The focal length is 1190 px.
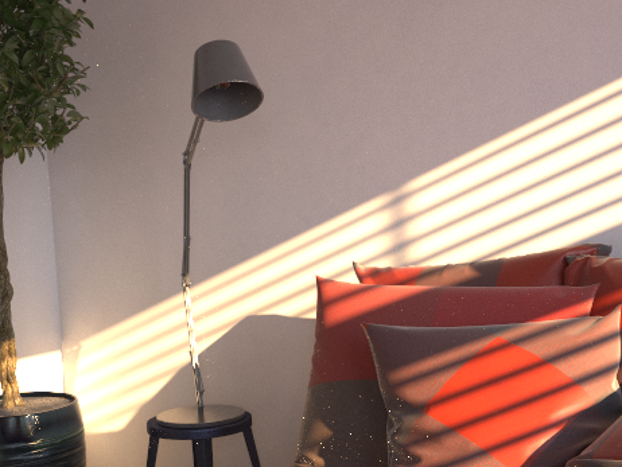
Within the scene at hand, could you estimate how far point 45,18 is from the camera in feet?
11.8

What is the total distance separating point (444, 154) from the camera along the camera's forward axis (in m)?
3.51

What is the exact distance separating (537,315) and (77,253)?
209cm

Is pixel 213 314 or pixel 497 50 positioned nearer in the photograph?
pixel 497 50

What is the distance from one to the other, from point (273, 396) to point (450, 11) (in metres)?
1.38

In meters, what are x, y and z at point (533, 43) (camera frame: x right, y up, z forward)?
(0.62, 0.52, 3.32)

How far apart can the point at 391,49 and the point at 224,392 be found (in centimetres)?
131

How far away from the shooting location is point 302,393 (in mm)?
3881

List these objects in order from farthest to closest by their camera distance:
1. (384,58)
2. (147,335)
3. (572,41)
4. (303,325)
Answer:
(147,335) → (303,325) → (384,58) → (572,41)

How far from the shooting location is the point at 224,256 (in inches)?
158

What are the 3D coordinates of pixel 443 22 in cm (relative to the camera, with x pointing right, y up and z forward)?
(38, 61, 348)

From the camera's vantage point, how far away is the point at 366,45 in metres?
3.64

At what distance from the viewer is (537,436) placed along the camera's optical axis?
2515 millimetres

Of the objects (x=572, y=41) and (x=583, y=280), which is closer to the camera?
(x=583, y=280)

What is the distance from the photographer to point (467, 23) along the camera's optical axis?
3436 mm

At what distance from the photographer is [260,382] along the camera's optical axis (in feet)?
13.0

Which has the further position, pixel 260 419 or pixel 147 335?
pixel 147 335

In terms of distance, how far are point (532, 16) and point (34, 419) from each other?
75.3 inches

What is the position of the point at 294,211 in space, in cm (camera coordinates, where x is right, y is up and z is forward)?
(-5, 7, 384)

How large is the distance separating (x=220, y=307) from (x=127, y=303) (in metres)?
0.43

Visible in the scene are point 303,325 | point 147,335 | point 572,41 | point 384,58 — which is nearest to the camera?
point 572,41

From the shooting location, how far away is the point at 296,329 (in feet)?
12.7

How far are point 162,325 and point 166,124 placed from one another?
702mm
